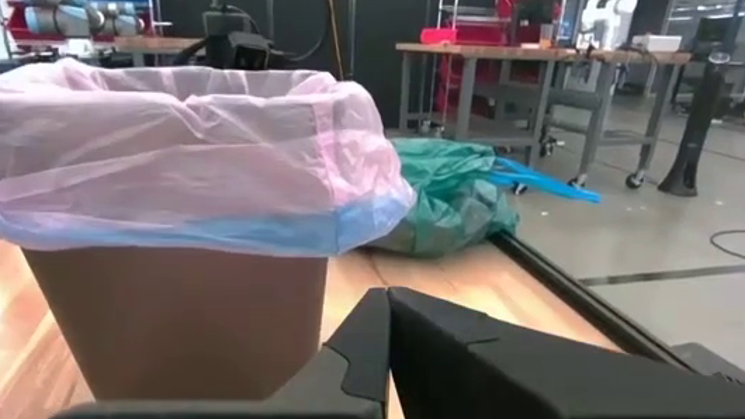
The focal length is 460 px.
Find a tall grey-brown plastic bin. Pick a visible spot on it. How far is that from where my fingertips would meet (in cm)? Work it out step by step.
Where the fingertips would meet: at (385, 303), depth ≈ 10.9 cm
Tall grey-brown plastic bin: at (189, 321), depth ≈ 25.0 cm
Forward = object depth - fingertip depth = 25.0 - 10.9 = 14.1 cm
Right of the fingertips ≈ -9.5 cm
Down from the fingertips ≈ 3.4 cm
Distance = sqrt(forward^2 + right^2 + down^2) = sqrt(14.1^2 + (-9.5)^2 + 3.4^2) = 17.3 cm
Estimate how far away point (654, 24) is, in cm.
432.7
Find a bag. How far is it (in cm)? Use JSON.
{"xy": [232, 160], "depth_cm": 20.5}
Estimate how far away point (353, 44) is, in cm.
484.3
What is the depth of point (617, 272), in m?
2.23
